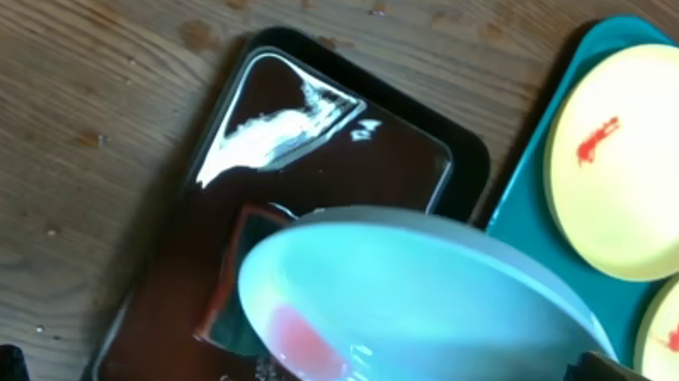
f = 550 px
Input: How far does the camera sit from pixel 14,369 (mm)? Just the number.
Output: 87
Input: How far from the camera would you say pixel 233,46 is (mm)? Just the number.
Output: 359
Input: I'm trying to figure out if pixel 383,24 or pixel 613,269 is closer to the camera. Which?
Output: pixel 383,24
Input: Estimate how far from the lens pixel 579,72 is. I need it in mm. Just the number.
Output: 440
Input: Give the depth of pixel 186,266 relative to the camera. I need it in mm. Just the number.
Output: 359
